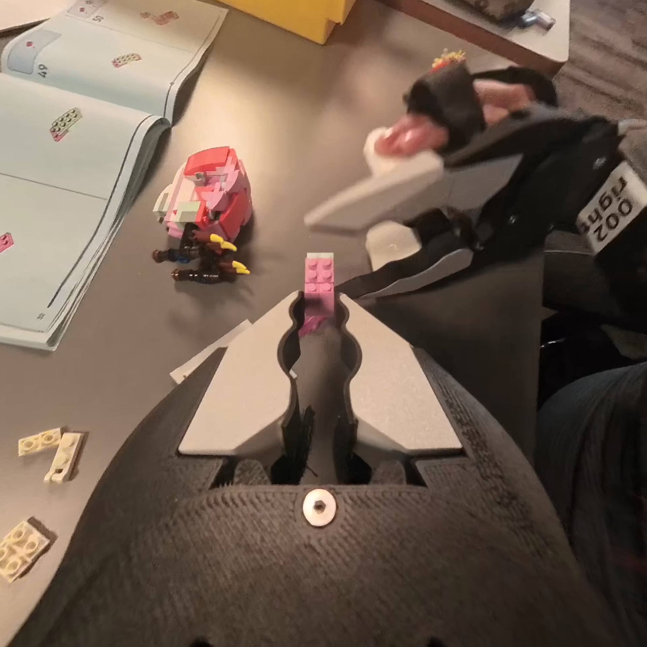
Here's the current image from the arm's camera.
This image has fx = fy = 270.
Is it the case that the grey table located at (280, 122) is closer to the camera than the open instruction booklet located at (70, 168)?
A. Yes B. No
B
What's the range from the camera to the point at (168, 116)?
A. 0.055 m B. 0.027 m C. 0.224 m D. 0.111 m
C
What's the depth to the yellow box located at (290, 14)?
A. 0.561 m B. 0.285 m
B
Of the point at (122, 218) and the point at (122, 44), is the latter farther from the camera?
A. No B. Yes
B
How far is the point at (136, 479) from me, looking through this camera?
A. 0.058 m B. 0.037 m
A
